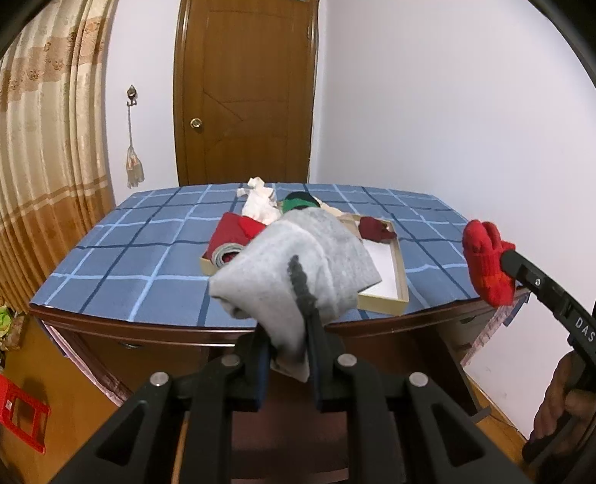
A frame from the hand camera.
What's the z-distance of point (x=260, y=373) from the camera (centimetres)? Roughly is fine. 7 centimetres
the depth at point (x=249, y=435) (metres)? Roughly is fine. 0.25 metres
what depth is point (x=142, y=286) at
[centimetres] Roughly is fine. 30 centimetres
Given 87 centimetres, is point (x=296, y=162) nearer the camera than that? no
